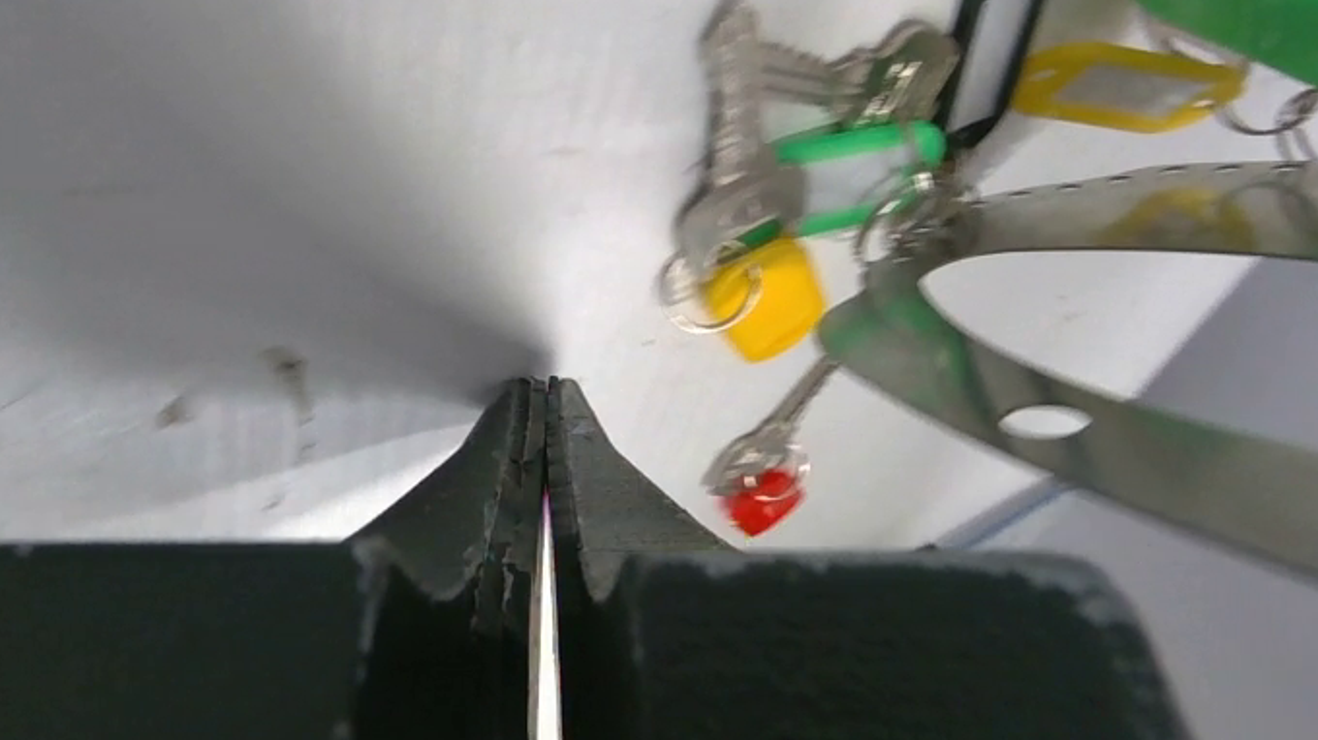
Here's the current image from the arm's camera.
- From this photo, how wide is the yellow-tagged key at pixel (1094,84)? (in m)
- 0.015 m
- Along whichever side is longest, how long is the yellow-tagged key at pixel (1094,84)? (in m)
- 0.040 m
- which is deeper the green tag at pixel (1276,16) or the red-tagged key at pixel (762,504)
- the red-tagged key
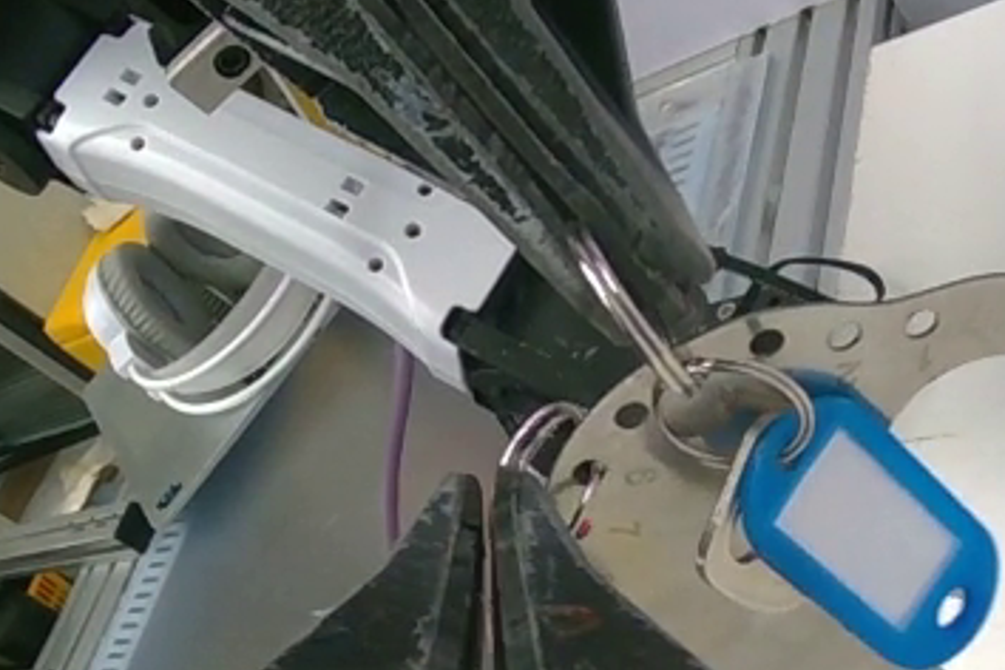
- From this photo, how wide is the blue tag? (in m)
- 0.022 m
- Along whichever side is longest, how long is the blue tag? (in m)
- 0.036 m
